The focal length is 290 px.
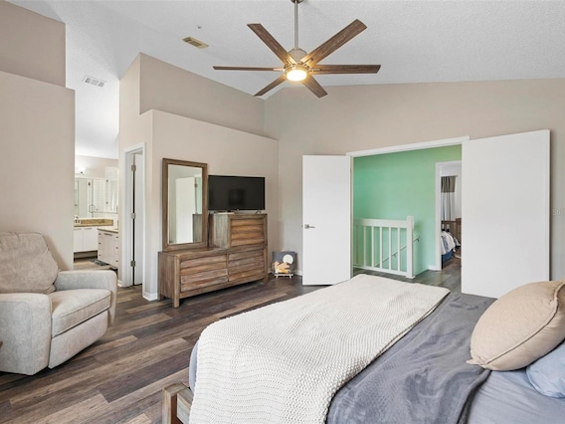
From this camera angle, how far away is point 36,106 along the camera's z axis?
284 centimetres

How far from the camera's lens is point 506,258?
10.9 ft

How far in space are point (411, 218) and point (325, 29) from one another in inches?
126

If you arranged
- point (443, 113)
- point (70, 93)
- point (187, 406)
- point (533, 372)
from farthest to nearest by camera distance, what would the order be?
1. point (443, 113)
2. point (70, 93)
3. point (187, 406)
4. point (533, 372)

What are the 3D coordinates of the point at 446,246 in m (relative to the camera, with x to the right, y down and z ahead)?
(3.31, 0.70, 6.15)

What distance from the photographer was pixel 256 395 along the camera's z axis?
1.10 meters

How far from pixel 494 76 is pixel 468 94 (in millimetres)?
325

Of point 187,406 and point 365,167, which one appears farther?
point 365,167

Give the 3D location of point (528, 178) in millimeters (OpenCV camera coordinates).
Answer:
(2564, -348, 3197)

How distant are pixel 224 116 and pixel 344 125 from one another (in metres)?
2.03

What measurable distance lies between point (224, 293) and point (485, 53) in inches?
159

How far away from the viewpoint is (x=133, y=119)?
410 cm

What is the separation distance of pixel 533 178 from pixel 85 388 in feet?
14.4

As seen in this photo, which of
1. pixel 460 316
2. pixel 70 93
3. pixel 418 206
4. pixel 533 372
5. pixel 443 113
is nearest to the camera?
pixel 533 372

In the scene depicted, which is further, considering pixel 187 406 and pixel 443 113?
pixel 443 113

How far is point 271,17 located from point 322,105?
213 cm

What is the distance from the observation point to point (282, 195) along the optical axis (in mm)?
5537

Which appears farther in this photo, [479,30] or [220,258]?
[220,258]

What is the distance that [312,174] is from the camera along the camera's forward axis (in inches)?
185

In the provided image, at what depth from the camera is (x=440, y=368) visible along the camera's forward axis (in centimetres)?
110

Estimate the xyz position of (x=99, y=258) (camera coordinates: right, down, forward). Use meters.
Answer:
(-3.74, 0.95, 5.85)

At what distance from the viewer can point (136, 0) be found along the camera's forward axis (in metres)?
3.01

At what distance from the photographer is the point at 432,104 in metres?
3.97
